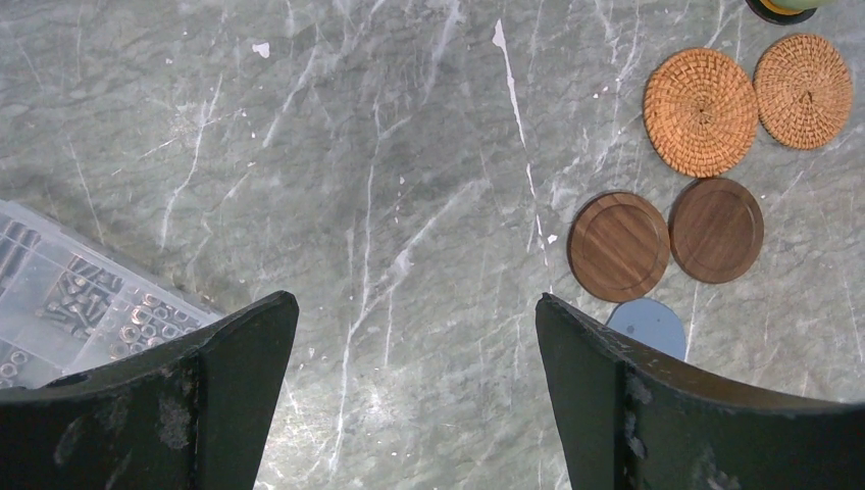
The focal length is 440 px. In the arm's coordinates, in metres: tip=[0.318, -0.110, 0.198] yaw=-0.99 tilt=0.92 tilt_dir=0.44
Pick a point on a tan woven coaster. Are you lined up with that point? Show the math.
Tan woven coaster: at (701, 99)
Spot straight below the gripper: (379, 275)
Error right in the picture ≈ 0.265 m
Error up in the picture ≈ 0.149 m
Picture right, in the arm's axes = (cos(yaw), sin(yaw)) = (cos(-0.99), sin(-0.99)) = (0.549, -0.836)
Picture up, in the arm's axes = (-sin(yaw), cos(yaw)) = (0.836, 0.549)
Move = error right × picture right + error up × picture up = 0.265 × (0.549, -0.836) + 0.149 × (0.836, 0.549) = (0.270, -0.140) m
Goal = tip + move = (0.318, -0.110) + (0.270, -0.140) = (0.588, -0.250) m
Length of the move = √(0.270² + (-0.140)²) = 0.304 m
Lined up (within 0.02 m)? 0.304 ≥ 0.02, so no
